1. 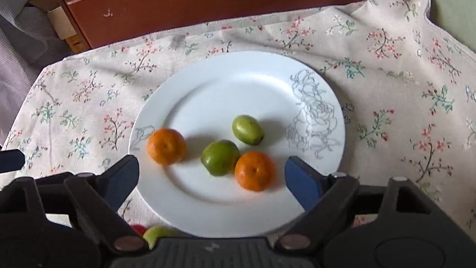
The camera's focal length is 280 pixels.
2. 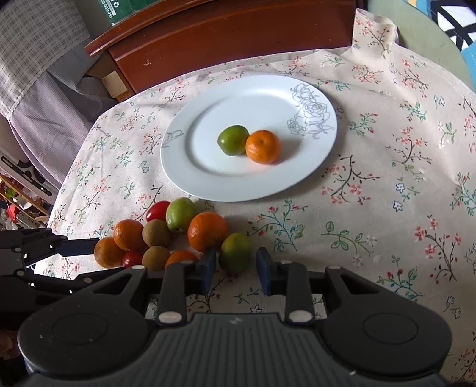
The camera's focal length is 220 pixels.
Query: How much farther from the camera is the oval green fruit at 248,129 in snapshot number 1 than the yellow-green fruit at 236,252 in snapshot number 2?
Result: 83 millimetres
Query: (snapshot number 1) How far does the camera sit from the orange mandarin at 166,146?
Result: 241 millimetres
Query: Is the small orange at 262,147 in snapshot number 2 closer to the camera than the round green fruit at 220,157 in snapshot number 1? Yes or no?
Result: Yes
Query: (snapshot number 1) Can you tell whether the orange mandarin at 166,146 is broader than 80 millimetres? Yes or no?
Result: No
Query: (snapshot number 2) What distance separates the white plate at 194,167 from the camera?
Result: 230 millimetres
